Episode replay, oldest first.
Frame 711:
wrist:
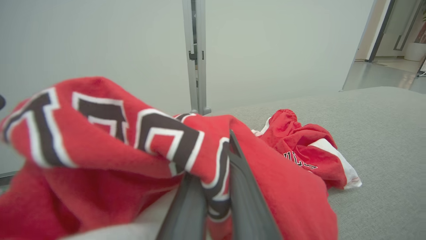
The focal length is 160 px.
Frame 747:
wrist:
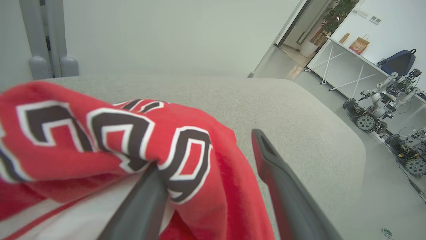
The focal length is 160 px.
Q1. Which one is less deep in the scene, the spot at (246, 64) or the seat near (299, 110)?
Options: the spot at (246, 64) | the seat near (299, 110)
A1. the seat near (299, 110)

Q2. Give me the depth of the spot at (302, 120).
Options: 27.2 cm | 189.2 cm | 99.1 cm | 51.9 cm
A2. 51.9 cm

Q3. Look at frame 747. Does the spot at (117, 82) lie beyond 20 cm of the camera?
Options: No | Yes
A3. Yes

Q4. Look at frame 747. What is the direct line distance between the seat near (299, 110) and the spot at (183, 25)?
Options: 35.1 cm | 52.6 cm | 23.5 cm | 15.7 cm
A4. 52.6 cm

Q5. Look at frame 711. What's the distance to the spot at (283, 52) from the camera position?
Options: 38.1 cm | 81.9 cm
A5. 81.9 cm

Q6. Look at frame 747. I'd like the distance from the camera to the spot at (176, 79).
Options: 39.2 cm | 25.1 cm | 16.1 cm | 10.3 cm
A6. 39.2 cm

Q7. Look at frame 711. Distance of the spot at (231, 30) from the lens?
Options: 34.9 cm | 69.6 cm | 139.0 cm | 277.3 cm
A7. 69.6 cm

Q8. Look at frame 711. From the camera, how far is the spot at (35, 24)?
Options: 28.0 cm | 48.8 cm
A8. 48.8 cm

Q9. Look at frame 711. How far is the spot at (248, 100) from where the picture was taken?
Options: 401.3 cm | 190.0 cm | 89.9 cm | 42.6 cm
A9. 89.9 cm

